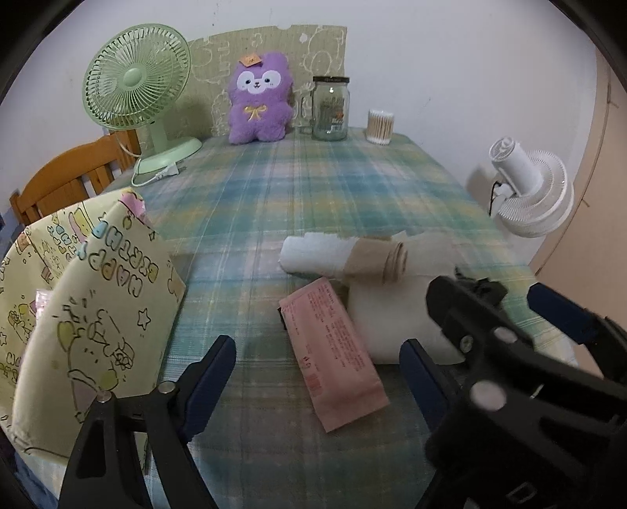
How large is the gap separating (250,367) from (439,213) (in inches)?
10.40

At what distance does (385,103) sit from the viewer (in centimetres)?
47.0

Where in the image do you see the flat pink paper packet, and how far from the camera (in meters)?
(333, 352), 0.130 meters

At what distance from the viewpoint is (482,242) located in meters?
0.23

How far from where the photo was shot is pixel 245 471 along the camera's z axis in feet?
0.31

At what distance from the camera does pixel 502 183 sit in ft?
1.54

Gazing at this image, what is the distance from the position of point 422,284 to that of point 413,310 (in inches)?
0.76

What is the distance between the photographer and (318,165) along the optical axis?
34.4 centimetres

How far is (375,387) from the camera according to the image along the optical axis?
11.5 cm

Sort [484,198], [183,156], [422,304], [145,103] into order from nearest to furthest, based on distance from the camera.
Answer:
[422,304] → [145,103] → [183,156] → [484,198]

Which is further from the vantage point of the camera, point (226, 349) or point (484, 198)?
point (484, 198)

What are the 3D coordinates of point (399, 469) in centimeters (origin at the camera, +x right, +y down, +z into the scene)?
(4.7, 11.0, 9.6)

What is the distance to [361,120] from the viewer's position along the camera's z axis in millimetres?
503

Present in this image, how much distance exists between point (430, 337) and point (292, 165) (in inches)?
12.64

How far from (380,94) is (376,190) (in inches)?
14.72

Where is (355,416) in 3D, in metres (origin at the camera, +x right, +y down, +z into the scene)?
(0.021, 0.077, 0.113)

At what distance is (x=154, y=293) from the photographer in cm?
13.0

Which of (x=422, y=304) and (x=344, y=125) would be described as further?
(x=344, y=125)
